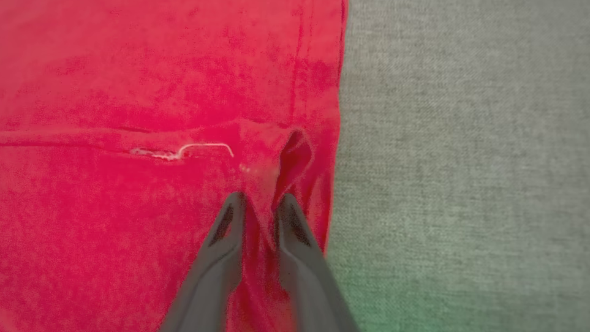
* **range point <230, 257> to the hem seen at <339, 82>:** 87 millimetres
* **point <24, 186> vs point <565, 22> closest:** point <24, 186>
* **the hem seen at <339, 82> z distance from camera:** 128 millimetres
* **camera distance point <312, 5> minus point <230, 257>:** 64 millimetres
